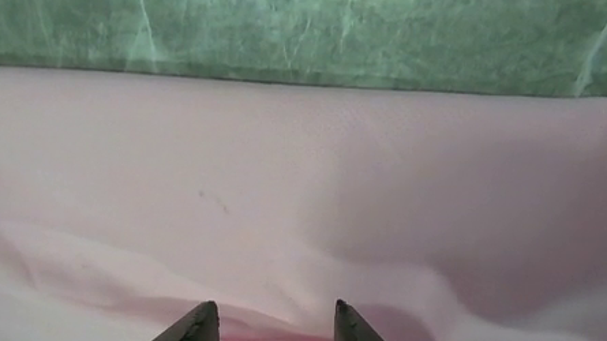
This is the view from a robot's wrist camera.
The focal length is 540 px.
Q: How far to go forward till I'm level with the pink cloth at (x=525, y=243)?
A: 0.02 m
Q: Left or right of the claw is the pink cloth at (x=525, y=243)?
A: Right
